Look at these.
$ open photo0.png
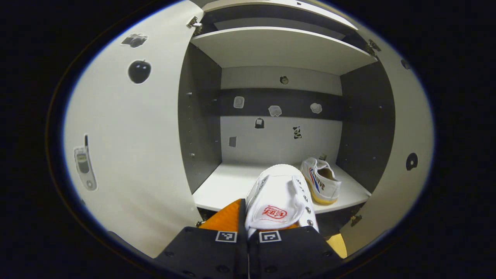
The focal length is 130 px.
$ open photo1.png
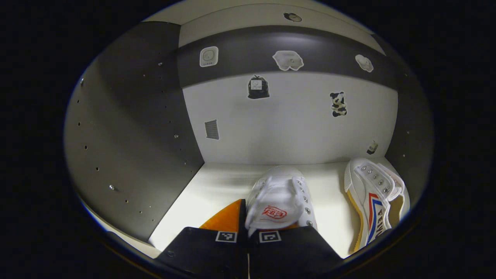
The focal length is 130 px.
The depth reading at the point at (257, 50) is 5.8 inches.
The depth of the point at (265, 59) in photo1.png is 6.0 inches.
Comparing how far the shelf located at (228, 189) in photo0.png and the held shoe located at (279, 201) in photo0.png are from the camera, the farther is the shelf.
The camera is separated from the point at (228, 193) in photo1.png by 7.9 inches.
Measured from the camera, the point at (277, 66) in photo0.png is 14.9 inches away.
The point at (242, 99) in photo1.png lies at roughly 7.8 inches from the camera.
